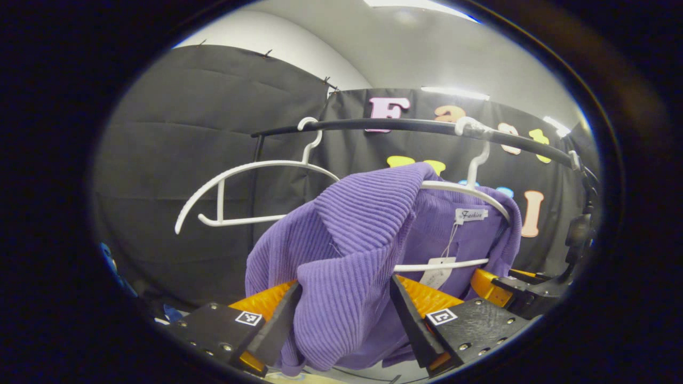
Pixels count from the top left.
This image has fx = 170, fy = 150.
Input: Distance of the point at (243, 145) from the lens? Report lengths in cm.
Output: 84.7
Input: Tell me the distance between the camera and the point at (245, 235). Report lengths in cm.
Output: 90.3
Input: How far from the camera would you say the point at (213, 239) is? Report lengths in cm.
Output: 73.5
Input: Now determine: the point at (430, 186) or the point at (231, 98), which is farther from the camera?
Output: point at (231, 98)
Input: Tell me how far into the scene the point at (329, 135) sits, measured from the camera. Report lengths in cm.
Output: 121.5
